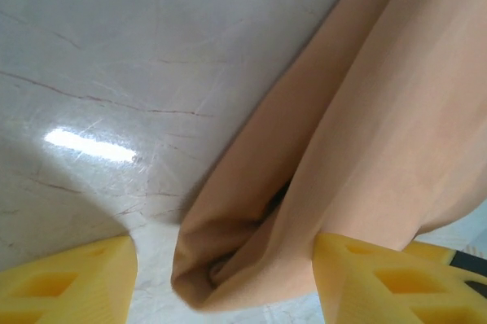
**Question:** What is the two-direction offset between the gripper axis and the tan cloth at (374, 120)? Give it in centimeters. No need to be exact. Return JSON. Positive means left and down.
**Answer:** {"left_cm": -4, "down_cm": -4}

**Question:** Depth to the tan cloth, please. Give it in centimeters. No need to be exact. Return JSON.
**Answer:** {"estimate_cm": 8}

